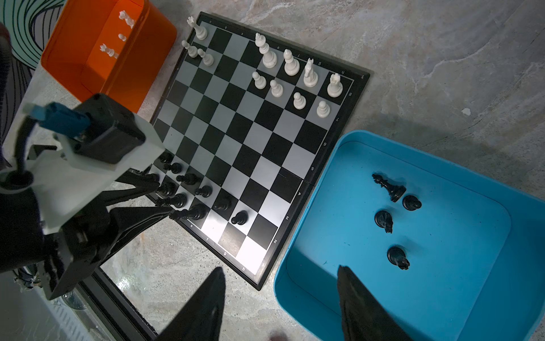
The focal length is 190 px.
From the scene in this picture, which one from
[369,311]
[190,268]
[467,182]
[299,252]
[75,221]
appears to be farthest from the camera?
[190,268]

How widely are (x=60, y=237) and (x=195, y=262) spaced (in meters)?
0.178

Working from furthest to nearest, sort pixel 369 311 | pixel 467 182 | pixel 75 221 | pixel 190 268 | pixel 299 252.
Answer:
pixel 190 268 → pixel 299 252 → pixel 467 182 → pixel 75 221 → pixel 369 311

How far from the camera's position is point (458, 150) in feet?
0.688

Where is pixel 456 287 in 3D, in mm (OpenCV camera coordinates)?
(181, 116, 197)

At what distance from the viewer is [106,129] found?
0.377 feet

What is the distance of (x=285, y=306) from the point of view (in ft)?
0.618

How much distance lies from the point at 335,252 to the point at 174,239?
242 mm

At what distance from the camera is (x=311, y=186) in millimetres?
232

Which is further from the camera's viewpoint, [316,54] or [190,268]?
[190,268]

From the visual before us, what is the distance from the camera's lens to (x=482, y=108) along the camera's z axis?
0.680 ft

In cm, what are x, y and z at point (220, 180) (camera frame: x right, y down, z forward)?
(-8.3, 1.6, 26.6)

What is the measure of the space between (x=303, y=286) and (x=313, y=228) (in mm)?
68

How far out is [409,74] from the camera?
22.9 centimetres

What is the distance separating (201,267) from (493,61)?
434 millimetres

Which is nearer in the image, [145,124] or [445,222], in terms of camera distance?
[145,124]

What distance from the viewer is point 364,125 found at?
0.237 meters

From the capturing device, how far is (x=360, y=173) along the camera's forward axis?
230 millimetres

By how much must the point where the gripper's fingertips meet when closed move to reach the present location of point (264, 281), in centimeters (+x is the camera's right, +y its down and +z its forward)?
(-1.9, 8.1, 14.3)

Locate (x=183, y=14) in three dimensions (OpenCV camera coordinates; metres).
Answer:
(-0.170, -0.252, 0.337)

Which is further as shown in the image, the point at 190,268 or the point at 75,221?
the point at 190,268

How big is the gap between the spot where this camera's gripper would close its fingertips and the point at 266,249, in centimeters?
15.3

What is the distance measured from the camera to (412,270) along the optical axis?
8.21 inches

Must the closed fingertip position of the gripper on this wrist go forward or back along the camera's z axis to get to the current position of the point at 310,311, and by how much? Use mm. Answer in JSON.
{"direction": "forward", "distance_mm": 110}

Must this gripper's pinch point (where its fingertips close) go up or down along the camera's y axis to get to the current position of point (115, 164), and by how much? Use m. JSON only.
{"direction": "up", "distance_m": 0.052}

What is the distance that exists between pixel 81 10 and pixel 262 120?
416mm

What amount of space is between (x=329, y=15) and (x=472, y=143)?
0.229m
